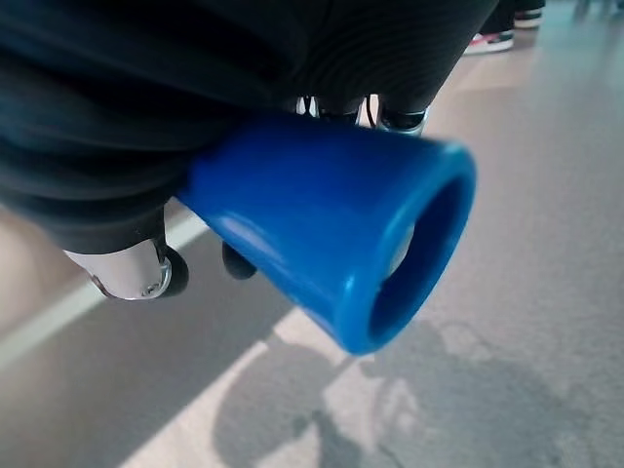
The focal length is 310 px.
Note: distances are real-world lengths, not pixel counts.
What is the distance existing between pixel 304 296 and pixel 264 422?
0.384 m

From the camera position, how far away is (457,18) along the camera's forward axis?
6.9 centimetres

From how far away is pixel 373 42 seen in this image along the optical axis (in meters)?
0.073

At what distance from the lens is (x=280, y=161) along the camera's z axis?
73 millimetres

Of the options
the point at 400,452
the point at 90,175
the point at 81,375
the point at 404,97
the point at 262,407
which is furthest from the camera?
the point at 81,375

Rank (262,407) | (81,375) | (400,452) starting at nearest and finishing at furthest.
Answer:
(400,452) < (262,407) < (81,375)

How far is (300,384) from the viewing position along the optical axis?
41.6 centimetres

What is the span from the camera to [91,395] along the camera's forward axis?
45.7cm

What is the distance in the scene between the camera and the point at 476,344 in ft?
1.394

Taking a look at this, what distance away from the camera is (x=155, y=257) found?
0.099m

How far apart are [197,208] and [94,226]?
0.084 ft

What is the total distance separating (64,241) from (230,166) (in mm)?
48

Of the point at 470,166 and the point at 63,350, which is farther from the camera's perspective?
the point at 63,350

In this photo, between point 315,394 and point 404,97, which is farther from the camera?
point 315,394

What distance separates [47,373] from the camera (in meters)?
0.494

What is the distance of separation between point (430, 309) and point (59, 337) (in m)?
0.622

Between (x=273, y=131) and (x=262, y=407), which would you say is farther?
(x=262, y=407)

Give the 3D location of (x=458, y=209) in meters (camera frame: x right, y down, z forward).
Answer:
(0.048, -0.012, 0.092)

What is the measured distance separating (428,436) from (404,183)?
0.397 metres

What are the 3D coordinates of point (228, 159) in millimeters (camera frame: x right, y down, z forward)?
(-18, -24, 81)

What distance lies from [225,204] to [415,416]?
0.400 m

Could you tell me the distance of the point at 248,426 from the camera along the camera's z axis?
39.2cm

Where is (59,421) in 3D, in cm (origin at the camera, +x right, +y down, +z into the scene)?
(-33.9, 24.7, 44.0)
